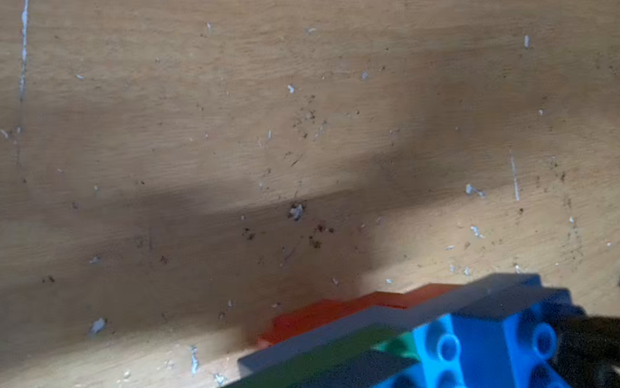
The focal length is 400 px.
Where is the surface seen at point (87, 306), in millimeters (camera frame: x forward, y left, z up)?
(144, 89, -42)

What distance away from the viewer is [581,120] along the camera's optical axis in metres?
0.33

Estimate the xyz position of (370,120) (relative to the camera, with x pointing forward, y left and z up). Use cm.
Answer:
(22.9, -3.1, 3.5)

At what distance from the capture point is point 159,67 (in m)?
0.17

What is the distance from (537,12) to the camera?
1.032 feet

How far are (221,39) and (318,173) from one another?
0.07 meters

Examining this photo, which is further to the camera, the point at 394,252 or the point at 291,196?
the point at 394,252

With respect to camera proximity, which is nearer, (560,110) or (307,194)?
(307,194)

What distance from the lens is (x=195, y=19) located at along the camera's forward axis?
0.607 feet

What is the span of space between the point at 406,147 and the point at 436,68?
52 mm

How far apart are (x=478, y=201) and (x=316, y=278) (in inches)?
4.79

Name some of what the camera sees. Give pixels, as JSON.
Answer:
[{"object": "blue building block", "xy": [375, 372]}]

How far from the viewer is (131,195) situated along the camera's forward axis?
0.16 metres

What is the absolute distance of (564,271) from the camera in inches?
11.73

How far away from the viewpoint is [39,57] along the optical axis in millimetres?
149

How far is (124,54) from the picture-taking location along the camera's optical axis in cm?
16.6

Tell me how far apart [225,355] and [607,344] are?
0.446 feet

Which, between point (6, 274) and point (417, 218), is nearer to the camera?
point (6, 274)
